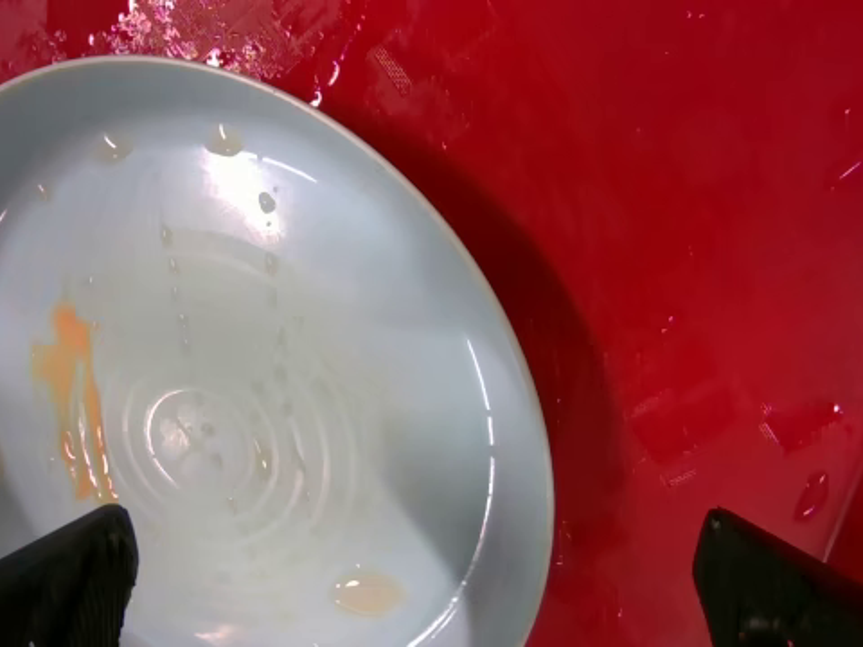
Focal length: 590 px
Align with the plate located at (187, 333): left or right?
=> left
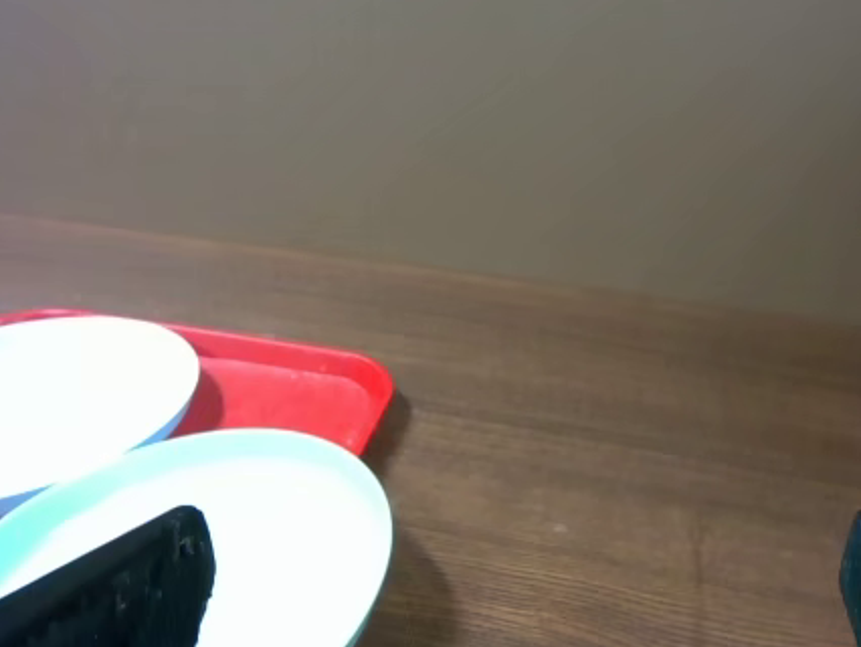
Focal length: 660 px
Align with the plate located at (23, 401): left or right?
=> left
